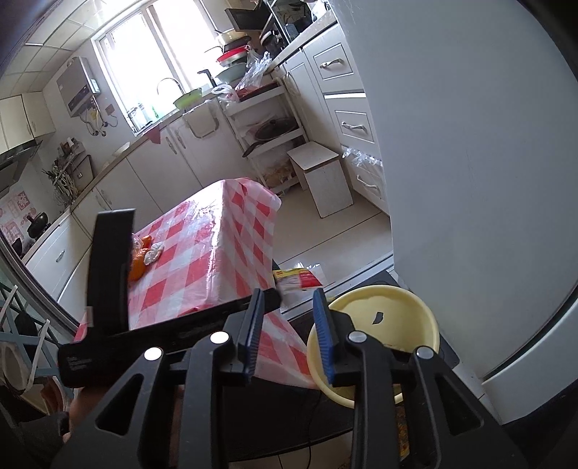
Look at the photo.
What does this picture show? It shows a kitchen seen at a tilt, with a black gripper in front of a checked tablecloth and a round cream container.
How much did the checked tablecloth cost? Can't tell from the photo.
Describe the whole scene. A tilted view shows a kitchen with white cabinets, a bright window and a table covered by a red and white checked cloth. A black gripper is in the foreground near a small packet, with a round cream container on the floor beside it. A large plain grey-white surface fills much of the right side.
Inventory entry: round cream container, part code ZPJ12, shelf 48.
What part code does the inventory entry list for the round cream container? ZPJ12
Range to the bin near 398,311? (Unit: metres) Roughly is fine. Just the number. 0.38
